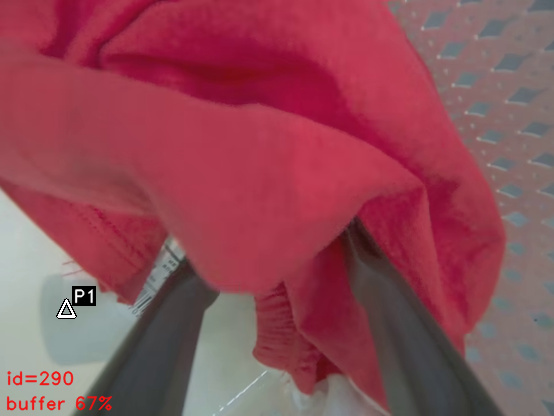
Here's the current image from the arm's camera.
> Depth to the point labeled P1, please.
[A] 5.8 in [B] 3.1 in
[A]
